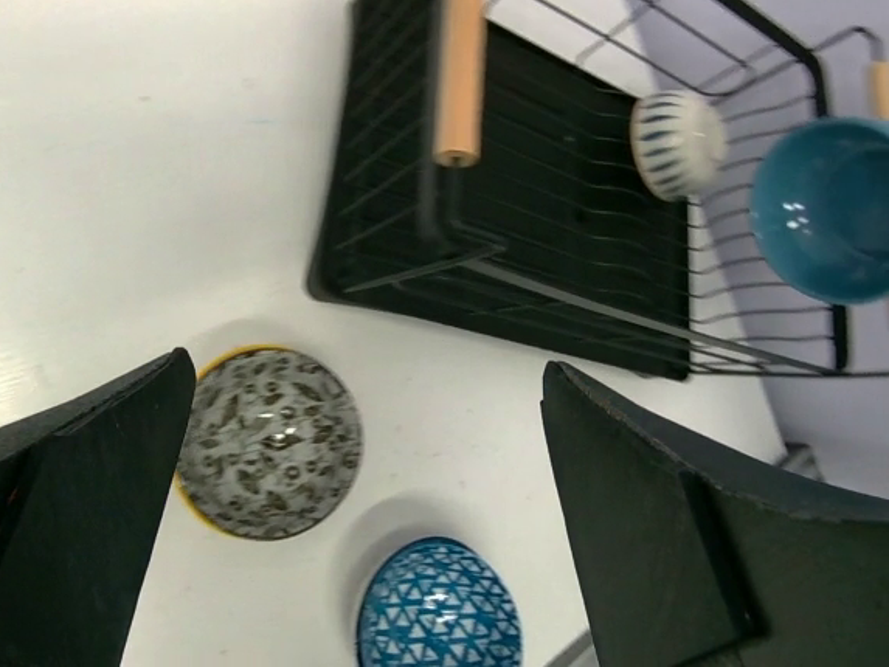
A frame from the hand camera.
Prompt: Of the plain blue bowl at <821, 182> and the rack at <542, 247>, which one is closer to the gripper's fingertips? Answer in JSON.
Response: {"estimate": "plain blue bowl"}

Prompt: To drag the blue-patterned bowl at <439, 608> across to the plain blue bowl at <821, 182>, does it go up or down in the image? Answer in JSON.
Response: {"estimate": "up"}

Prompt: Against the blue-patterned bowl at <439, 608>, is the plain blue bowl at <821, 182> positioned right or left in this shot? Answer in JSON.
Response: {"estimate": "right"}

